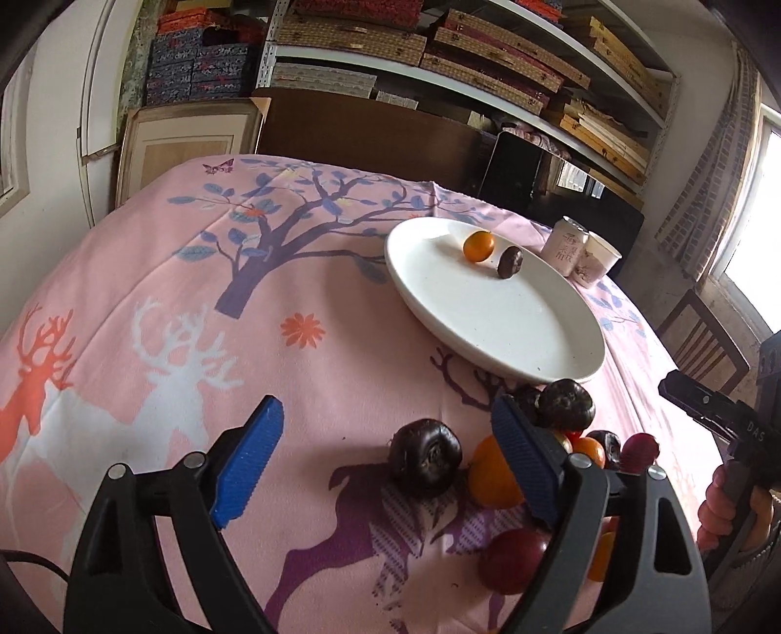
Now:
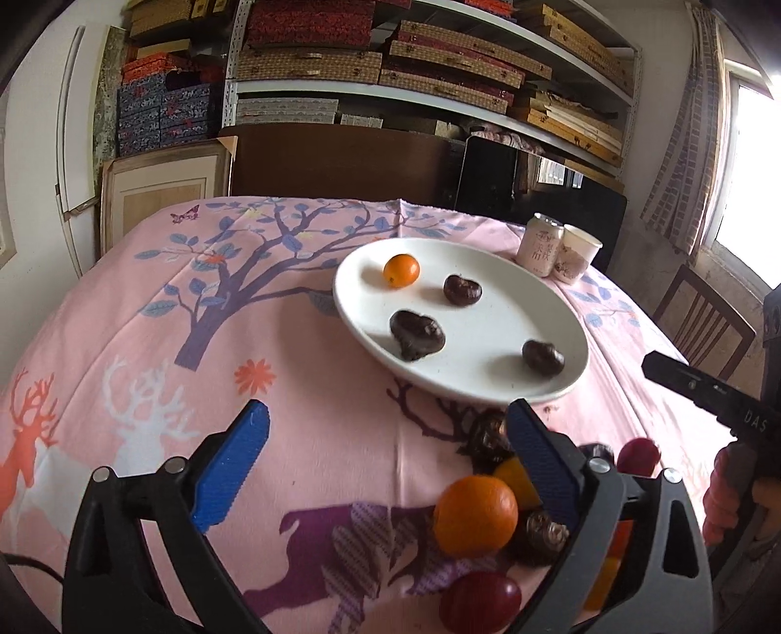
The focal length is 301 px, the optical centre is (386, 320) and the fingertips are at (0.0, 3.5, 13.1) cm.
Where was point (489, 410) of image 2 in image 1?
[522, 387]
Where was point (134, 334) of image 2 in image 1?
[169, 276]
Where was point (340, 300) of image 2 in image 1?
[393, 265]
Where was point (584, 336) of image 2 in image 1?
[601, 337]
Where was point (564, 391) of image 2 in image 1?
[581, 380]
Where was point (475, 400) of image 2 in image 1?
[513, 373]
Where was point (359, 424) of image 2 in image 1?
[405, 387]
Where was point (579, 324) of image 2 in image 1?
[598, 326]
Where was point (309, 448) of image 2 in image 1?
[358, 405]
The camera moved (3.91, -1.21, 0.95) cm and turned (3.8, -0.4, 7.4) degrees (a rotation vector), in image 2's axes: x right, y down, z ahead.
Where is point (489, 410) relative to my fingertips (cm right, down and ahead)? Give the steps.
Match in image 1: (522, 387)
Lens distortion: too large to triangulate
Depth by eye ≈ 19.1 cm
Right of the camera ≈ 7.1 cm
Down from the camera ≈ 6.2 cm
Offset = (right, down, depth) − fingertips = (7.1, 6.2, 19.1) − (0.0, 3.5, 13.1) = (7.1, 2.7, 6.0) cm
Between the fingers? no
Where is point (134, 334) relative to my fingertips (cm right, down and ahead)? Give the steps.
Match in image 1: (169, 276)
Lens distortion: too large to triangulate
Depth by eye ≈ 19.9 cm
Right of the camera ≈ -22.6 cm
Down from the camera ≈ 1.2 cm
Offset = (right, down, depth) − fingertips = (-22.6, 1.2, 19.9) − (0.0, 3.5, 13.1) = (-22.6, -2.3, 6.8) cm
Between the fingers? no
